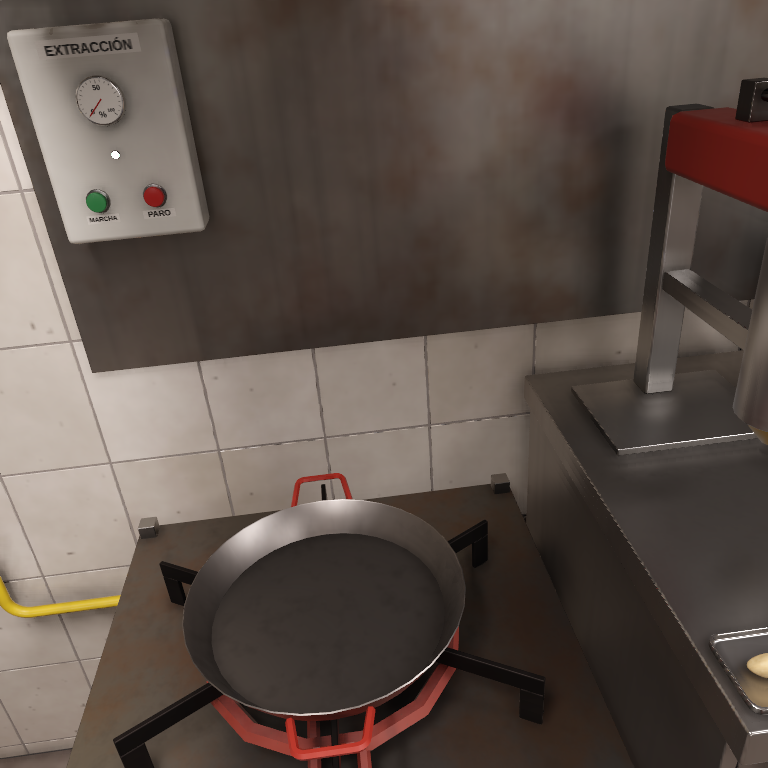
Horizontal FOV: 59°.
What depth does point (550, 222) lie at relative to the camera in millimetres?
1118

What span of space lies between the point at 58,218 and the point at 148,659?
2.225 ft

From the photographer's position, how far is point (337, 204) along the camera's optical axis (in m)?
1.067

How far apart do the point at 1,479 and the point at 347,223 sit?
0.797 metres

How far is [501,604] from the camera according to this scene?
1039 mm

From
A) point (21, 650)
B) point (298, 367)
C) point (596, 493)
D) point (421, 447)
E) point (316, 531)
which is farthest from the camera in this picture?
point (21, 650)

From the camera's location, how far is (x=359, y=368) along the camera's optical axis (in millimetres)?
1215

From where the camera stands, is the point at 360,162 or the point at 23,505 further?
the point at 23,505

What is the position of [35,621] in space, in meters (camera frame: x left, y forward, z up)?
(0.731, 1.416, -0.498)

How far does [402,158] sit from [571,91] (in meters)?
0.274

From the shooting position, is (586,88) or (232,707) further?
(586,88)

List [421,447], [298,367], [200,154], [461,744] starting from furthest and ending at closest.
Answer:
[421,447]
[298,367]
[200,154]
[461,744]

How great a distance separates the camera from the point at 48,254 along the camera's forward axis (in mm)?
1062

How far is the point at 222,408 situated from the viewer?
48.20 inches

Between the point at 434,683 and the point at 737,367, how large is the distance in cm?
78.8

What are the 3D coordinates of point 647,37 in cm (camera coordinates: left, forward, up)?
(-39.0, 100.0, 51.3)

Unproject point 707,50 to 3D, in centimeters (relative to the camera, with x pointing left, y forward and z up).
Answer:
(-48.8, 101.7, 50.3)

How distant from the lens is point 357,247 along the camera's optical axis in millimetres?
1103

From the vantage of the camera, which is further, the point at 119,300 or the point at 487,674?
the point at 119,300

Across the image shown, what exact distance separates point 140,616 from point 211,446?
32.1cm

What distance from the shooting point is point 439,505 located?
125.8cm

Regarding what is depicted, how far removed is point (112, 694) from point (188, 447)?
0.442 meters

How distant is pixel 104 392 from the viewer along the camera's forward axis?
3.885ft
